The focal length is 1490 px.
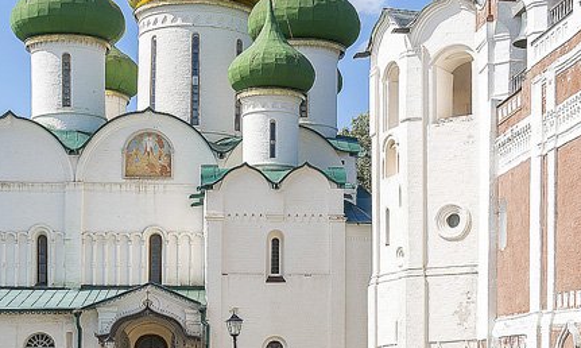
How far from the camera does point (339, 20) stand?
134 ft

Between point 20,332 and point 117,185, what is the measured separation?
187 inches

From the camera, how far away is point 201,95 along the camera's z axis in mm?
41424

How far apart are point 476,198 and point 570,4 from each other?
21.5 ft

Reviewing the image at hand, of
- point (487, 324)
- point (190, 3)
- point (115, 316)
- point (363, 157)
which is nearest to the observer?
point (487, 324)

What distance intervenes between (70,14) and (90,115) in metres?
2.73

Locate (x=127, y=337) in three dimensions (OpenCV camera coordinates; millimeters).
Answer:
(-3888, 3898, 35818)

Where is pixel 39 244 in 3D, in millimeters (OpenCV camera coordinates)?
(-6348, 1785, 37937)

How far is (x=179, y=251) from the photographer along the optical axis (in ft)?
125

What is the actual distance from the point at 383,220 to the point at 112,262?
8.23 metres

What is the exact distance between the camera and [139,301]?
1393 inches

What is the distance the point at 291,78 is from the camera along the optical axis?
37.5m

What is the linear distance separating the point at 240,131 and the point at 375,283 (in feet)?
32.2

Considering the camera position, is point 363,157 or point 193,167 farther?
point 363,157

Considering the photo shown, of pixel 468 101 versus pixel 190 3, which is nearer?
pixel 468 101

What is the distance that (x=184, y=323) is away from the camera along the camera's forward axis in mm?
35557

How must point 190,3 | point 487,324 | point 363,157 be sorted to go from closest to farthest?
1. point 487,324
2. point 190,3
3. point 363,157

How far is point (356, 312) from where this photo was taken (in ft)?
121

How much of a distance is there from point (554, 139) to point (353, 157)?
16230mm

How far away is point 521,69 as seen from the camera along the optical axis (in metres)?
29.3

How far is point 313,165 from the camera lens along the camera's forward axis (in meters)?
39.4

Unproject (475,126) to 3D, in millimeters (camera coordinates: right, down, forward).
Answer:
(3841, -995, 30886)

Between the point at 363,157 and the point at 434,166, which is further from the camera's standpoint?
the point at 363,157
